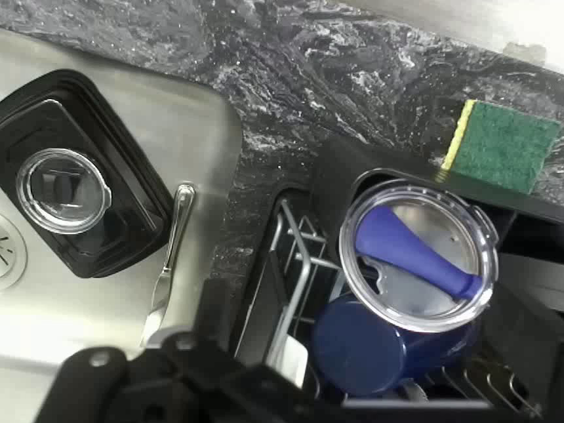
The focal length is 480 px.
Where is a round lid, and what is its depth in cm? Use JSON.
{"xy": [62, 193], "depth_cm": 48.2}
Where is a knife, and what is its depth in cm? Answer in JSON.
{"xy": [176, 239], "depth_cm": 56.6}
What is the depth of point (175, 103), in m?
0.510
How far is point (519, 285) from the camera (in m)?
0.251
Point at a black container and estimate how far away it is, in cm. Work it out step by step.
Position in the image: (128, 189)
Endpoints: (14, 92), (139, 261)
Size in pixels = √((139 - 14)² + (261 - 92)²) = 210 px
Physical size ≈ 21.8 cm
Distance from the camera = focal length × physical size / size in pixels = 480 × 21.8 / 210 = 49.8 cm
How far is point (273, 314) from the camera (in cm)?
30.6
